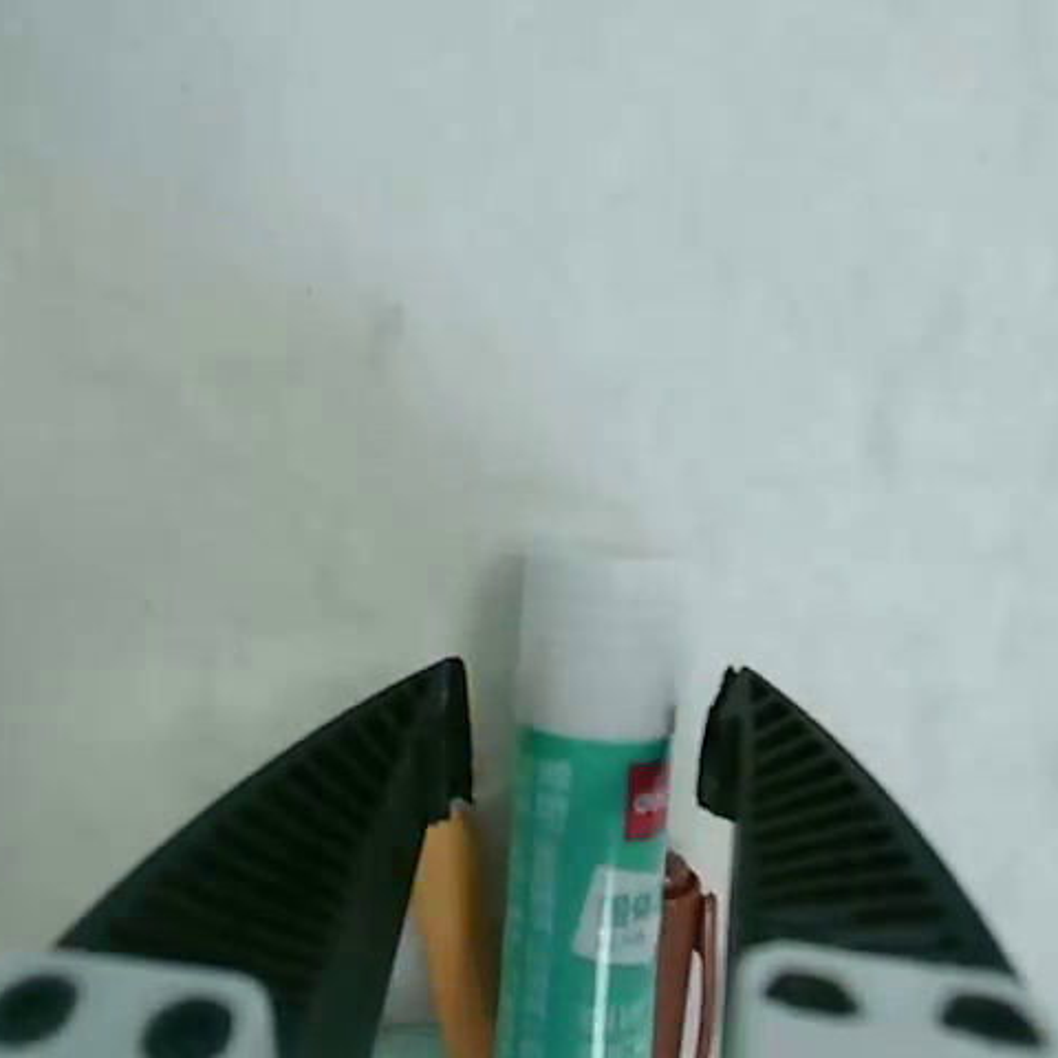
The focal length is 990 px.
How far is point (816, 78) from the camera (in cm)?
14.4
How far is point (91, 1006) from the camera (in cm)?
7.2
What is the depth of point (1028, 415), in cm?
15.2
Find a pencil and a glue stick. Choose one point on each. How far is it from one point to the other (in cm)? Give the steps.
Pencil: at (452, 929), depth ≈ 14.4 cm
Glue stick: at (594, 838), depth ≈ 12.5 cm
Offset in the image plane ≈ 2.7 cm
Depth offset = 14.4 - 12.5 = 1.9 cm
Straight-line distance = √(offset in the image plane² + depth offset²) = √(2.7² + 1.9²) = 3.3 cm
